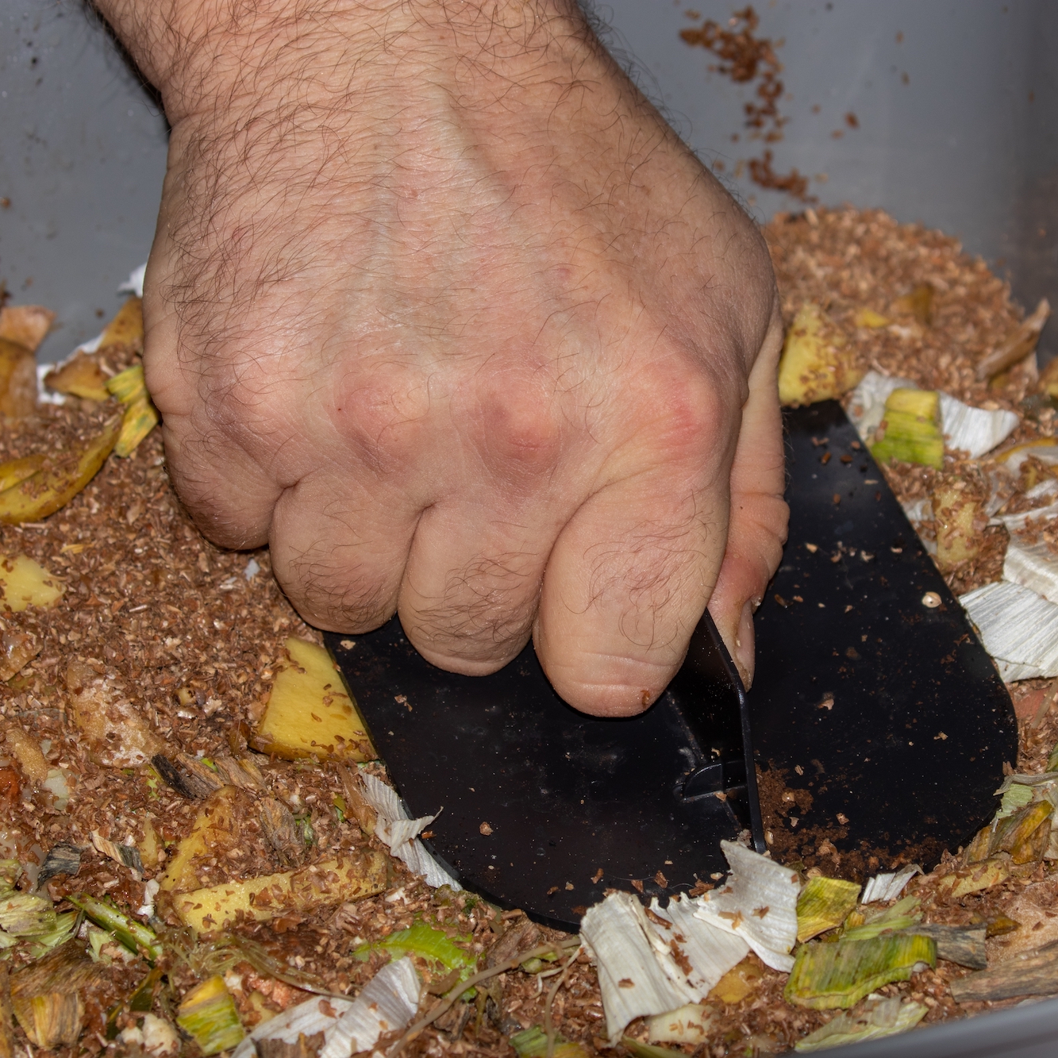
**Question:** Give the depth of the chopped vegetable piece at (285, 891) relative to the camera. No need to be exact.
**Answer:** 0.28 meters

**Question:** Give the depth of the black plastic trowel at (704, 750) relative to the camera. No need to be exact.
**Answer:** 0.30 meters

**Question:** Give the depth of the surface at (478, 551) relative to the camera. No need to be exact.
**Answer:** 0.28 meters

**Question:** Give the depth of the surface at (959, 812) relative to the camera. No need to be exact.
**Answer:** 0.30 meters

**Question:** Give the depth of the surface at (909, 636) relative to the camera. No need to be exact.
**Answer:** 0.32 meters

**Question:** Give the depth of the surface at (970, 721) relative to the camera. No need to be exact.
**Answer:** 0.31 meters

